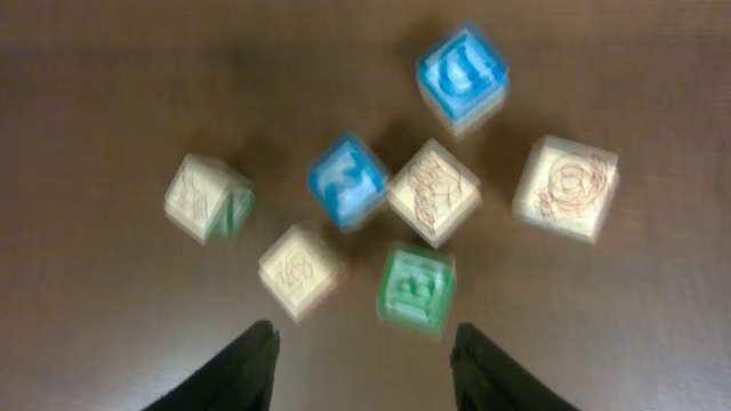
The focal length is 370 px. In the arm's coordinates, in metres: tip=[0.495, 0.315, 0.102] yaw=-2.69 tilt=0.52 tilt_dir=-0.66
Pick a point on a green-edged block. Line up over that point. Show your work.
Green-edged block: pixel (417, 287)
Where the gripper would land: (404, 287)
Error right in the image ≈ 0.007 m
Error up in the image ≈ 0.000 m
Image right, in the arm's axes = (cos(yaw), sin(yaw)) = (cos(-2.69), sin(-2.69)) = (-0.900, -0.436)
Image up, in the arm's axes = (-sin(yaw), cos(yaw)) = (0.436, -0.900)
Move = error right × image right + error up × image up = 0.007 × (-0.900, -0.436) + 0.000 × (0.436, -0.900) = (-0.006, -0.003) m
Target = tip + move = (0.495, 0.315) + (-0.006, -0.003) = (0.489, 0.312) m
Length of the move = √((-0.006)² + (-0.003)²) = 0.007 m
Lined up to begin with (within 0.02 m)? 0.007 < 0.02, so yes
